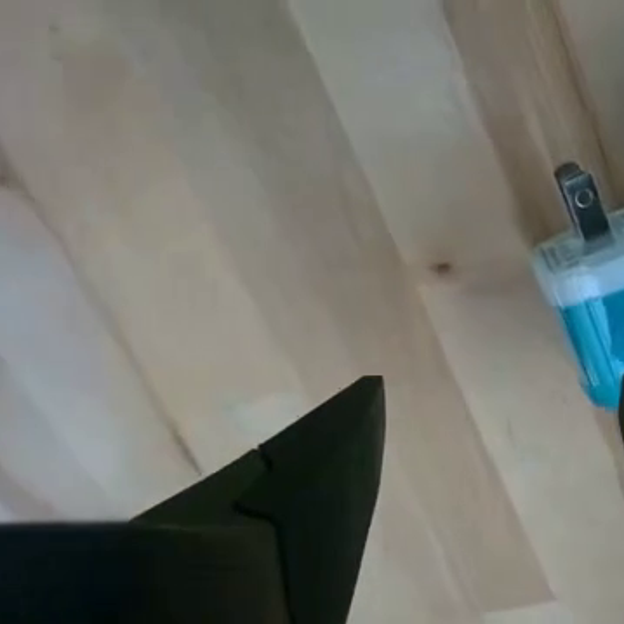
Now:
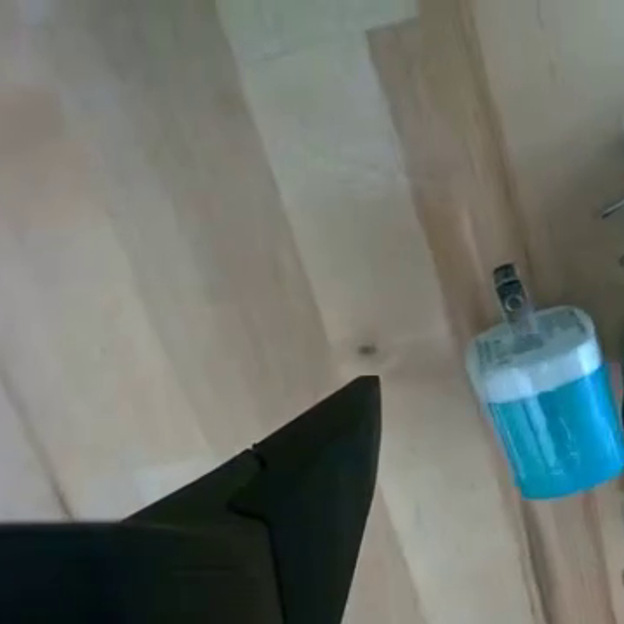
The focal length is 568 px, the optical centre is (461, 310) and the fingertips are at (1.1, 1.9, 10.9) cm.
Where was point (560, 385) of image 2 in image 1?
out of view
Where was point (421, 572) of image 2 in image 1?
[518, 492]
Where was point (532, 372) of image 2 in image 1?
[599, 275]
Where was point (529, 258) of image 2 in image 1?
[604, 153]
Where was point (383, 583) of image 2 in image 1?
[479, 506]
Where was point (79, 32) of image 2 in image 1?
out of view
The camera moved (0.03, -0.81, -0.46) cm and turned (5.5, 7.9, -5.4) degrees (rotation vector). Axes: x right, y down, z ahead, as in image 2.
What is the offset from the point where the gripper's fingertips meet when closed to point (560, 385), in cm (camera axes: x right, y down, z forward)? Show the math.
Match in image 1: out of view, so can't triangulate
Depth by eye: about 12.0 cm
Right of the camera = (x - centre x) * depth / focal length = (560 - 461) * 12.0 / 568 = 2.1 cm
Down from the camera = (y - centre y) * depth / focal length = (385 - 310) * 12.0 / 568 = 1.6 cm
From the fingertips = (right, down, depth) - fingertips = (2.1, 1.6, 12.0) - (1.1, 1.9, 10.9) = (1.0, -0.3, 1.1) cm
Between the fingers? maybe
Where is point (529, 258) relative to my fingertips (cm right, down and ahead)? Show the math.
Match in image 1: (604, 153)
Lens distortion: small
Corrected for the turn = (604, 153) rotated by (-5.5, -7.9, 5.4) degrees = (532, 223)
Parallax in y = 223 - 258 = -35 px
Pixels from centre = 223 - 310 = -87 px
Depth = (focal length * move down - pixels from centre * move ahead) / parallax = (568 * (-0.81) - (-87) * (-0.46)) / (-35) = (-460.08 - 40.02) / (-35) = -500.1 / (-35) = 14.3 cm
Right of the camera = (x - centre x) * depth / focal length = (529 - 461) * 14.3 / 568 = 1.7 cm
Down from the camera = (y - centre y) * depth / focal length = (258 - 310) * 14.3 / 568 = -1.3 cm
From the fingertips = (right, down, depth) - fingertips = (1.7, -1.3, 14.3) - (1.1, 1.9, 10.9) = (0.6, -3.2, 3.4) cm
Between the fingers? no
